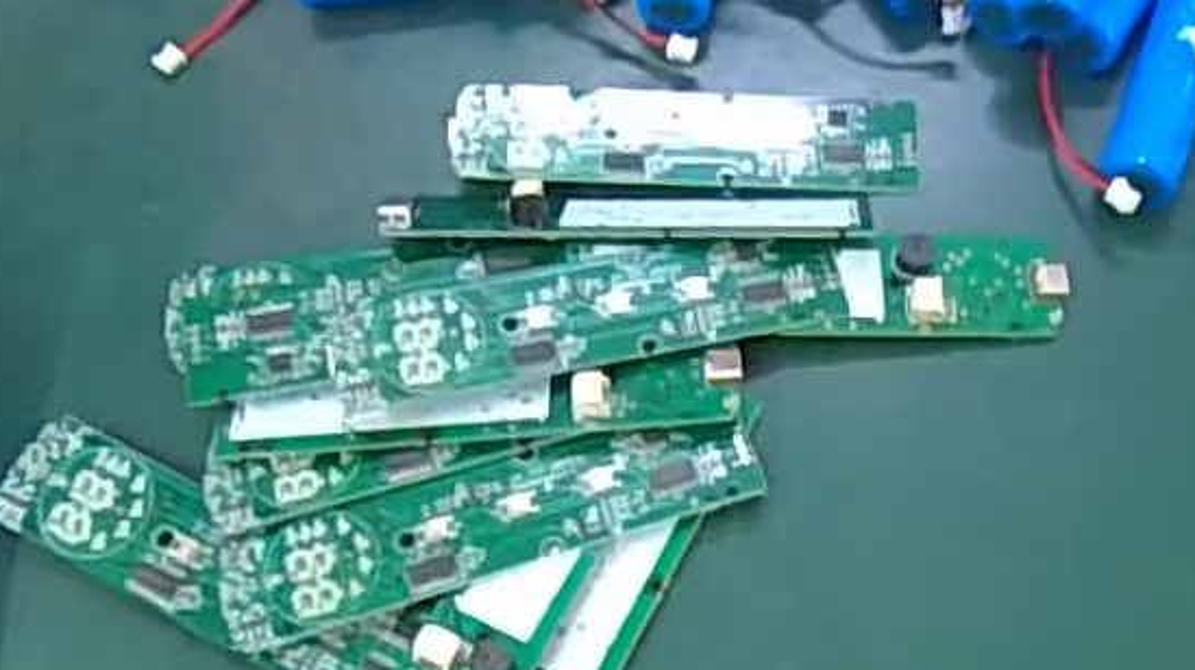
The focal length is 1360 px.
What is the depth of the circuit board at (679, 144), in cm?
34.0
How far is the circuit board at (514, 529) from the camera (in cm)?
29.2
